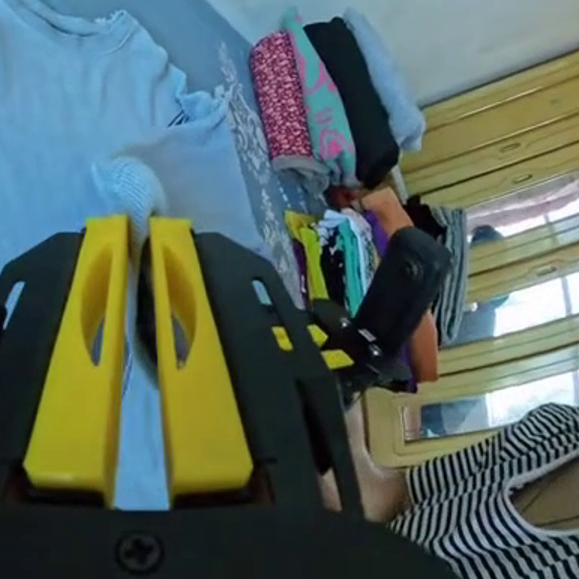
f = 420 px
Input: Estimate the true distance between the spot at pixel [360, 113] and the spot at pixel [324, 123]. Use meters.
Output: 0.105 metres or so.
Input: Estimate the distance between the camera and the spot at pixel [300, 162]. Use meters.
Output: Its depth is about 1.112 metres.
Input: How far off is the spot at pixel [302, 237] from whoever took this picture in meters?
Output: I'd estimate 1.110 metres.
